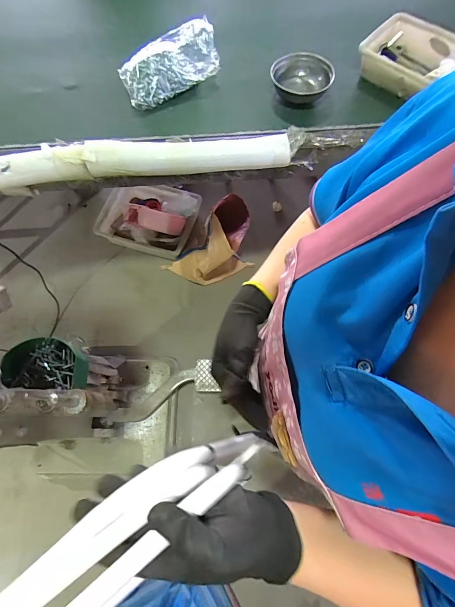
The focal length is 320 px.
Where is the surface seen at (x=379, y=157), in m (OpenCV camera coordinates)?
(0.124, -0.120, 0.262)

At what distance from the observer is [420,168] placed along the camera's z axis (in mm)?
214

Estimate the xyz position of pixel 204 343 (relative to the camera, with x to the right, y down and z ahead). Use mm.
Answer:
(-118, 206, 1670)

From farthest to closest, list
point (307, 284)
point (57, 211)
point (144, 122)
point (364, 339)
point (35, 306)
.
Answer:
point (57, 211) → point (35, 306) → point (144, 122) → point (307, 284) → point (364, 339)

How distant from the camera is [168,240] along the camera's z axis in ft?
5.557

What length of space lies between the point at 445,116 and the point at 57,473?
154.7 cm

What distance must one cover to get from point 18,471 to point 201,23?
6.085 feet

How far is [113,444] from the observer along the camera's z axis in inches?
49.10

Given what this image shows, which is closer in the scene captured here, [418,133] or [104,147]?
[418,133]

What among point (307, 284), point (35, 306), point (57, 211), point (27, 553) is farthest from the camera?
point (57, 211)

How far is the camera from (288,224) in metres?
1.837

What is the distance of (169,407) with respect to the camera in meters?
1.371

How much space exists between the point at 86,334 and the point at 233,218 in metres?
0.915

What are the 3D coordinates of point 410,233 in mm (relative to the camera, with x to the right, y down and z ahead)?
(121, -46, 211)

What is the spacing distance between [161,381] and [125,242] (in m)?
0.739

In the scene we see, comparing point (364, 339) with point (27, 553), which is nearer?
point (364, 339)

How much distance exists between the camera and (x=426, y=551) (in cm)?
19.1

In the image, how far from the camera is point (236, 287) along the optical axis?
1.685 m

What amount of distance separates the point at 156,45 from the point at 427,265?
3.220 ft

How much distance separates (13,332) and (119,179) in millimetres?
1183

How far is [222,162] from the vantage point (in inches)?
30.94

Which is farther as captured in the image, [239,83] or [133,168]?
[239,83]

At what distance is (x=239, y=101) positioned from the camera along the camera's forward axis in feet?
3.031
